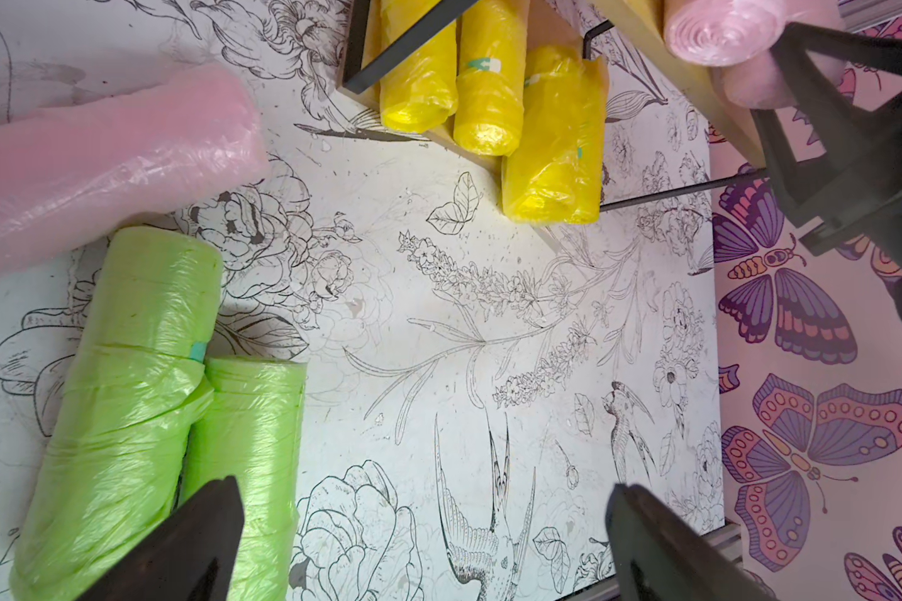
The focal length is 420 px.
how far is the loose pink roll located at (x=54, y=173) off the gripper line vertically in the hand cam
4.3 centimetres up

Need the left-right offset of the loose pink roll located at (x=54, y=173) wrt the fingertips.
14.9 centimetres left

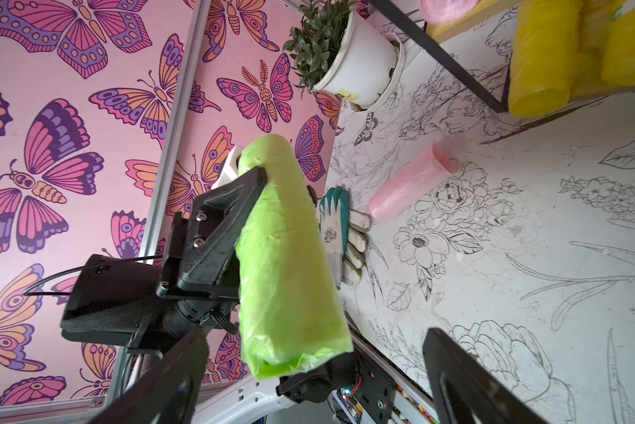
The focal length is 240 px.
how far is the green roll located at (x=288, y=257) off the gripper line vertically in the hand cam
1.3 centimetres up

Need the left-right offset of the loose pink roll located at (x=410, y=187) wrt the fingertips.
14.7 centimetres right

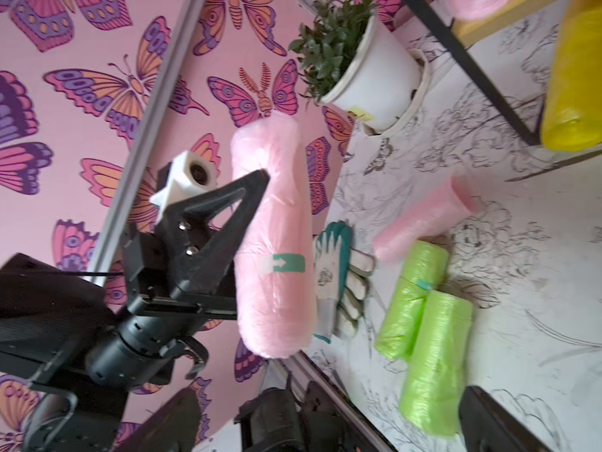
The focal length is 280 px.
Need the left-right offset of the stray pink roll located at (x=423, y=225) wrt the fingertips.
12.2 centimetres right

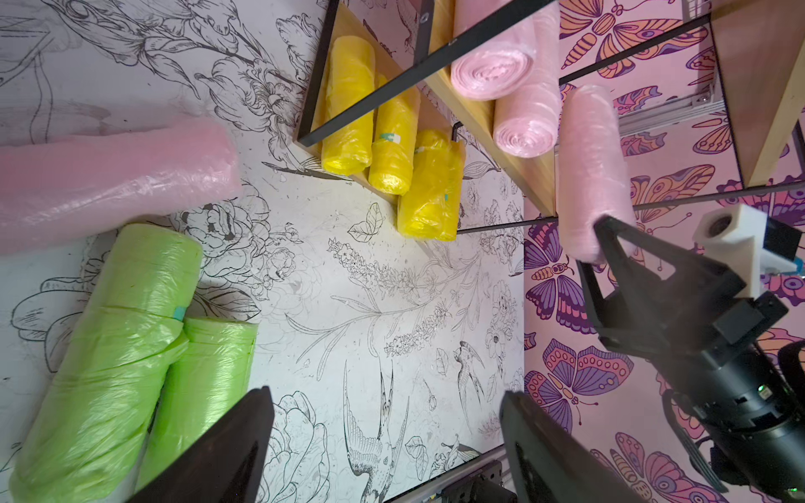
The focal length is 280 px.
Need the left-right offset of the pink roll located at (x=113, y=178) wrt the fingertips.
16.5 centimetres left

